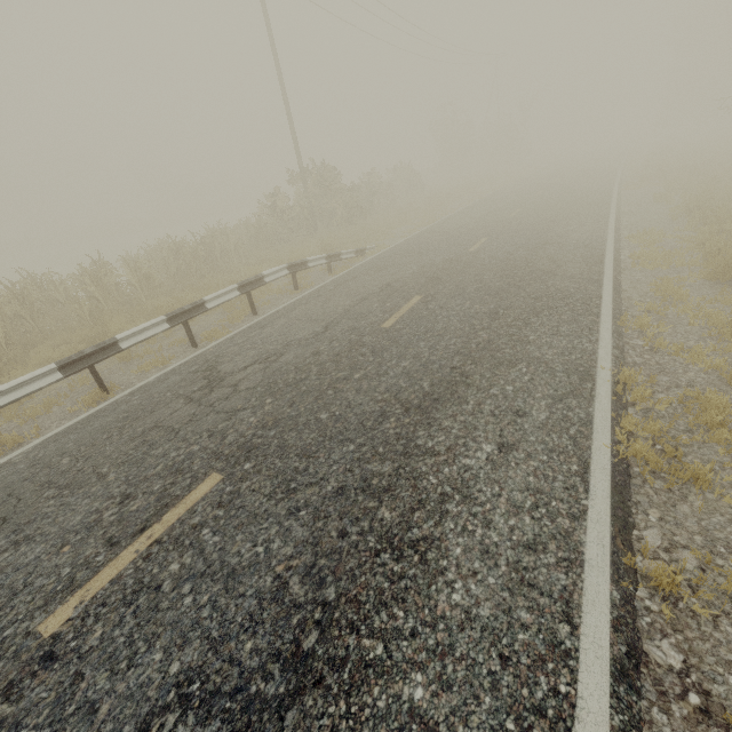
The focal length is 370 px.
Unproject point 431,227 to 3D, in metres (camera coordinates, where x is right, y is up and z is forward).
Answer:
(3.01, 6.35, 16.73)

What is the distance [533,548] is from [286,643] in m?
1.99

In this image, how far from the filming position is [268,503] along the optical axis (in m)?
3.64

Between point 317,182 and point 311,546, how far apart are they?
64.5 ft

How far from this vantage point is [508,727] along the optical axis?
2.06 meters

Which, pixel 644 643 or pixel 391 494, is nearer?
pixel 644 643

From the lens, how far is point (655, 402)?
4492 millimetres

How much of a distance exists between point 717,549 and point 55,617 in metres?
5.31

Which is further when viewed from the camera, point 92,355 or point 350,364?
point 92,355

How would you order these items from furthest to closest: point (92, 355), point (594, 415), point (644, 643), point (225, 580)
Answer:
1. point (92, 355)
2. point (594, 415)
3. point (225, 580)
4. point (644, 643)

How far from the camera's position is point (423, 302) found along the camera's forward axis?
26.1ft

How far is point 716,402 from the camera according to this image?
411 centimetres

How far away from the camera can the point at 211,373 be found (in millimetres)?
6586

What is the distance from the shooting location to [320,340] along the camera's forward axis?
703cm

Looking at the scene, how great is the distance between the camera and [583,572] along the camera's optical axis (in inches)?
108

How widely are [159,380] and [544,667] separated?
22.6 feet

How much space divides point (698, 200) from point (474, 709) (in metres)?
16.1

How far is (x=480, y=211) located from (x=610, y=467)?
17356 mm

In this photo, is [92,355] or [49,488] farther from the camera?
[92,355]

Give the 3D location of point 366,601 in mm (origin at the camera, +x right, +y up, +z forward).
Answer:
(4, -1752, 2729)

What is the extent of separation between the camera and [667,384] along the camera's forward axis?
4758mm

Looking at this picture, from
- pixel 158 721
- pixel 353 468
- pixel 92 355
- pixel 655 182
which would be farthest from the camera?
pixel 655 182

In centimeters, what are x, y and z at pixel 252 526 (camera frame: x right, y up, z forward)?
(-107, -151, 343)
